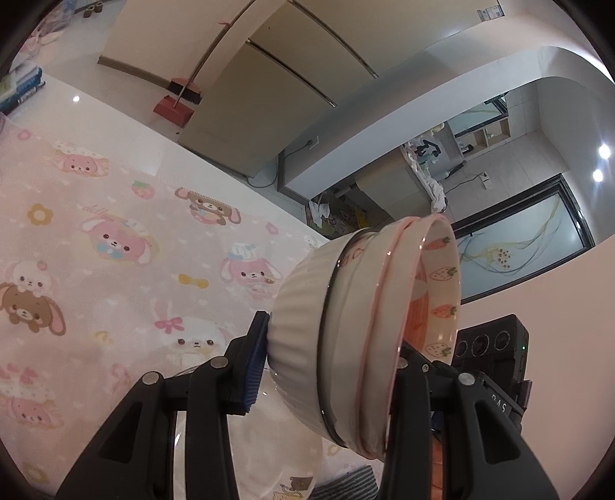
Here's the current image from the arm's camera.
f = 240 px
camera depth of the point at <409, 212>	71 in
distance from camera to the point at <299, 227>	16 in
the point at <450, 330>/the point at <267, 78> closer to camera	the point at <450, 330>
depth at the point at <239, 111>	36 in
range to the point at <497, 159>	59 in
